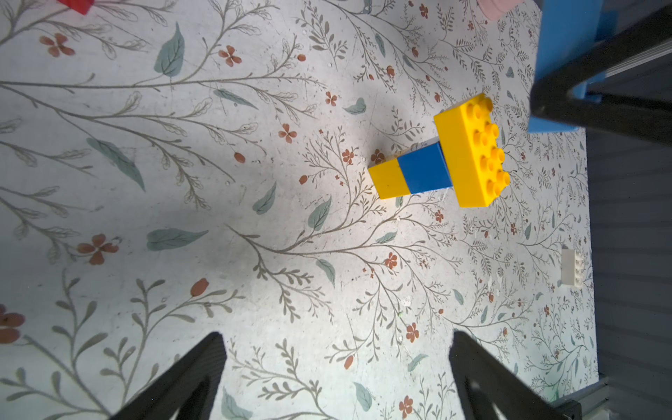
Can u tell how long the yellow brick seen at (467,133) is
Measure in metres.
0.061 metres.

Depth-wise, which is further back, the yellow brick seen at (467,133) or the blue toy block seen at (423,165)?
The blue toy block.

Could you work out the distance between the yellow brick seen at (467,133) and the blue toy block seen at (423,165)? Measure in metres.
0.039 metres.

